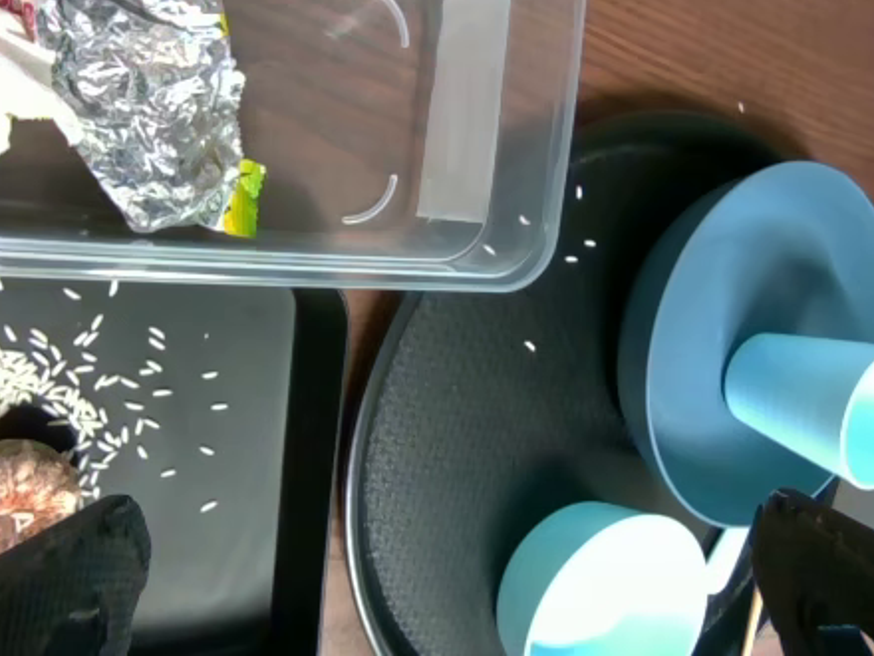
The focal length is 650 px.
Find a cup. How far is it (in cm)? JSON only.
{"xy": [833, 396], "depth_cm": 32.4}
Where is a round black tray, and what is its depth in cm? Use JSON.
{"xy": [493, 444], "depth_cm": 32.7}
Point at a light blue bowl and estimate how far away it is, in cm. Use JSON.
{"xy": [771, 259], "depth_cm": 39.5}
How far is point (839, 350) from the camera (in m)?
0.341
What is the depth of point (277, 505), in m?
0.279
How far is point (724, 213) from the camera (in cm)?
36.0
